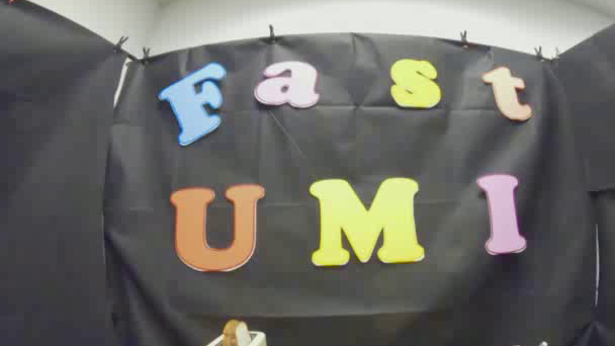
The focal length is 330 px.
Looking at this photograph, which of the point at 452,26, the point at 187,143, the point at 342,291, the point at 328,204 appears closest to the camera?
the point at 342,291

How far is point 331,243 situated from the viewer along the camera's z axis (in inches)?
38.80

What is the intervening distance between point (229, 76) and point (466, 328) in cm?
135.8

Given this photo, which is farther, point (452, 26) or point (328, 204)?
point (452, 26)

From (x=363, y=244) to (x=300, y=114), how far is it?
0.558 m

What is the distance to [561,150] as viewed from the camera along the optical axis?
1.025 meters

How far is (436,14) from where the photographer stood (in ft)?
4.434

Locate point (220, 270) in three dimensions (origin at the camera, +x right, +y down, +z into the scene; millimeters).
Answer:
(-282, 342, 981)

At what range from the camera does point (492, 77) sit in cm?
117.9

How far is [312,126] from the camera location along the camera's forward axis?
114.8cm

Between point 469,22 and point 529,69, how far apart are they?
1.251 feet

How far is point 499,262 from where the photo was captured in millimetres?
915

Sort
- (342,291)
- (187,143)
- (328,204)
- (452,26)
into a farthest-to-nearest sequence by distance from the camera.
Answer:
(452,26), (187,143), (328,204), (342,291)

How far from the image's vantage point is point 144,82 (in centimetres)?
129.5

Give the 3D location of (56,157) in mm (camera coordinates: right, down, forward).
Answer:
(-846, -130, 897)

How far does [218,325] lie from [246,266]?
0.239 metres

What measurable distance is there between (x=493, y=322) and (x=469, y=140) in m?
0.724

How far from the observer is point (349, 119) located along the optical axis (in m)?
1.148

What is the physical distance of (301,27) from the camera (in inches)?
54.25

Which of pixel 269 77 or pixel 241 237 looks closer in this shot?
pixel 241 237

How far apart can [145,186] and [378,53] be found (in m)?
1.057

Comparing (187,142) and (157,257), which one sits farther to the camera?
(187,142)

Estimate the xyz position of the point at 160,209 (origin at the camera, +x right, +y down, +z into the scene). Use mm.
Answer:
(-515, 123, 1080)
